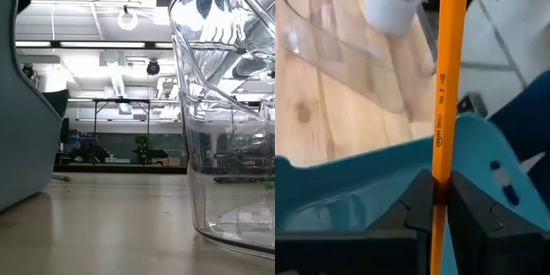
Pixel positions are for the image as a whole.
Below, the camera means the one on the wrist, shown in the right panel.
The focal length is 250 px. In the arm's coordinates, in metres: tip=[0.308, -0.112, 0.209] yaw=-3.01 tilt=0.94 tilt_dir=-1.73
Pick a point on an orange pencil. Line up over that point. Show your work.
Orange pencil: at (444, 91)
Going straight down, the gripper lands at: (359, 248)
Error right in the picture ≈ -0.017 m (as if seen from straight overhead; perspective puts the point's pixel right of the landing spot)
Error up in the picture ≈ 0.015 m
Picture right, in the arm's axes = (cos(yaw), sin(yaw)) = (cos(-3.01), sin(-3.01)) = (-0.991, -0.131)
Picture up, in the arm's axes = (-sin(yaw), cos(yaw)) = (0.131, -0.991)
Move = error right × picture right + error up × picture up = -0.017 × (-0.991, -0.131) + 0.015 × (0.131, -0.991) = (0.019, -0.013) m
Goal = tip + move = (0.308, -0.112) + (0.019, -0.013) = (0.327, -0.125) m
Distance to move = √(0.019² + (-0.013)²) = 0.023 m
Lined up before moving (within 0.02 m)? 0.023 ≥ 0.02, so no
